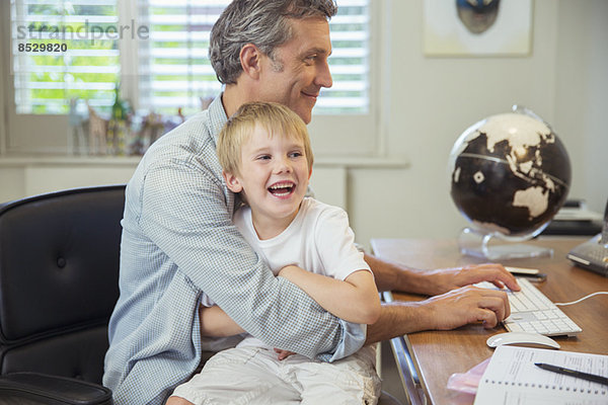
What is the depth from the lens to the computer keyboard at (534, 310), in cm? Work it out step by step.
Edges: (475, 284), (581, 331)
True size parallel to the image plane ≈ 24.1 cm
Size in pixels = √((581 - 475)² + (331 - 284)²) = 116 px
Focal length ≈ 640 px
Depth = focal length × true size / size in pixels = 640 × 24.1 / 116 = 133.0 cm
